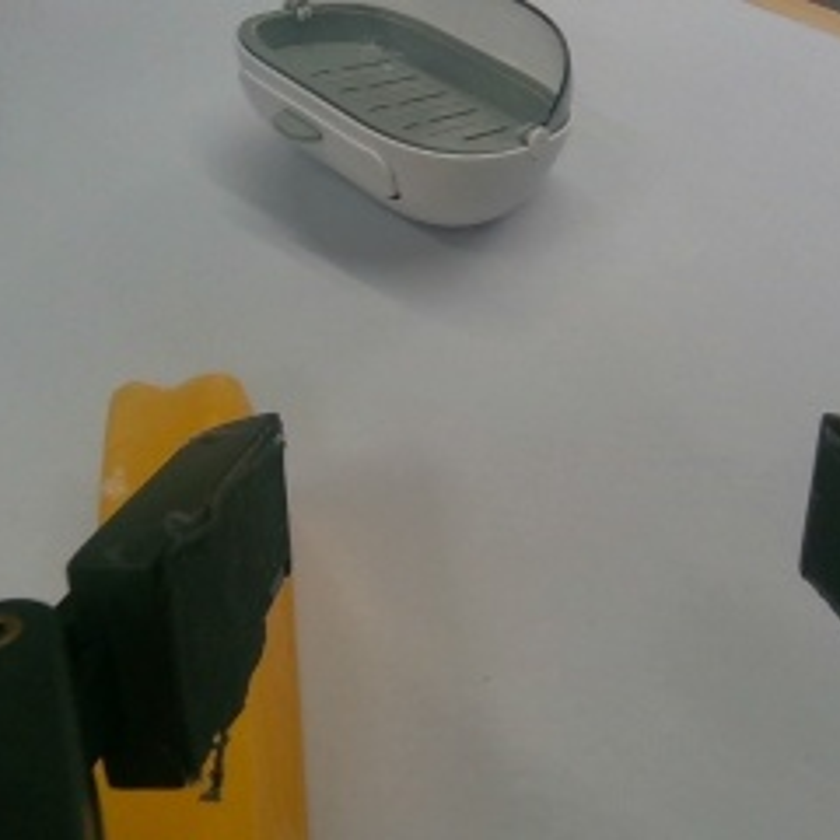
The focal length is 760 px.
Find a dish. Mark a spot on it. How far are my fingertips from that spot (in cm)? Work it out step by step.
Where the fingertips would meet: pixel (542, 463), depth ~ 11.2 cm
Dish: pixel (418, 106), depth ~ 27.7 cm
Forward = object depth - fingertip depth = 27.7 - 11.2 = 16.5 cm
Right of the fingertips ~ -3.2 cm
Down from the fingertips ~ -12.1 cm
Total distance = sqrt(forward**2 + right**2 + down**2) = sqrt(16.5**2 + (-3.2)**2 + (-12.1)**2) = 20.7 cm
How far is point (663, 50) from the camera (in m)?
0.365
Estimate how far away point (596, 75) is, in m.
0.352
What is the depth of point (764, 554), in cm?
22.1
